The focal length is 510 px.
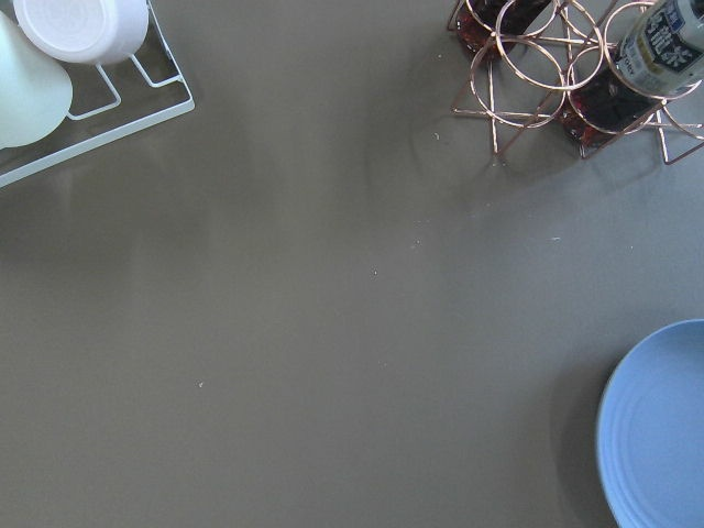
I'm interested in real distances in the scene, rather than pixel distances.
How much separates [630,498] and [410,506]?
0.186m

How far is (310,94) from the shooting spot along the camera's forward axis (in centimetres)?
47.6

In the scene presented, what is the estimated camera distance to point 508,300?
455 millimetres

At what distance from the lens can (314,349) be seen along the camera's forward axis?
425mm

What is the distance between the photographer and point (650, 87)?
384 millimetres

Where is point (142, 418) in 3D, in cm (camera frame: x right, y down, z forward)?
(-16.3, 11.8, 39.7)

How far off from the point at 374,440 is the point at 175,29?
40.9 cm

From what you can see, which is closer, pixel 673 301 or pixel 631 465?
pixel 631 465

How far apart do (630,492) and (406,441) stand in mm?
194

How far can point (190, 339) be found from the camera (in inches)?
16.32

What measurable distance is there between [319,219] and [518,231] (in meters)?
0.183

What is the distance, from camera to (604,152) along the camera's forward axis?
501 mm

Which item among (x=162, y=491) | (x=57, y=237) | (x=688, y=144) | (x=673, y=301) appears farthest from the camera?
(x=688, y=144)

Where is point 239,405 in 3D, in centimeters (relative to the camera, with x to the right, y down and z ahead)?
(-9.0, 11.0, 40.8)

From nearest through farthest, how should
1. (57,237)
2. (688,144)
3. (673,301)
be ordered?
(57,237), (673,301), (688,144)

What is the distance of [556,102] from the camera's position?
1.654 feet

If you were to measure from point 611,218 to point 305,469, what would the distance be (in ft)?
1.178

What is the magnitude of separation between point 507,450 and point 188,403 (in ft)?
0.863

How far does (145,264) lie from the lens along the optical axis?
423 millimetres

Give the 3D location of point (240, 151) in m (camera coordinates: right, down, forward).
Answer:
(-0.100, -0.103, 0.455)

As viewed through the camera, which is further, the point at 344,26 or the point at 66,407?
the point at 344,26

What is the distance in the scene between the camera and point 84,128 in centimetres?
44.2
